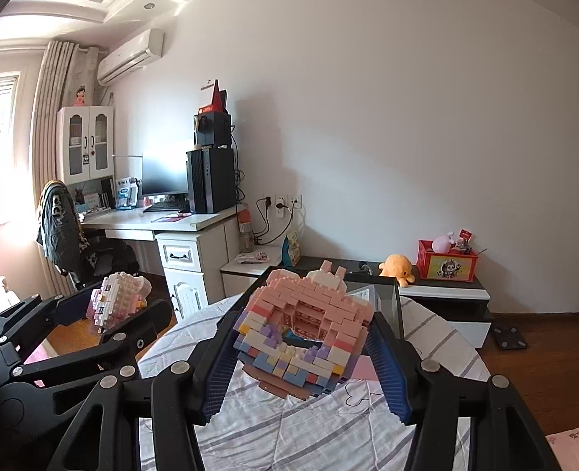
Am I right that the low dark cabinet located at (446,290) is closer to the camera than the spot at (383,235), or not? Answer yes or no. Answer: yes
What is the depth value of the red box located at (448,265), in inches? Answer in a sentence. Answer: The red box located at (448,265) appears at a camera distance of 46.5 in.
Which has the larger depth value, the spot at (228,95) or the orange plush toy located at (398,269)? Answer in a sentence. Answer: Ranking the spot at (228,95) and the orange plush toy located at (398,269) by depth, the farther comes out as the spot at (228,95).
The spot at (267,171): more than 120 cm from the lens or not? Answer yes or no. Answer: yes
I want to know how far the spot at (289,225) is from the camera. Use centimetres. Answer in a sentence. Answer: The spot at (289,225) appears at a camera distance of 159.2 cm.
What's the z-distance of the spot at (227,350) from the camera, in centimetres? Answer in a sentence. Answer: The z-distance from the camera to the spot at (227,350) is 8.6 cm.
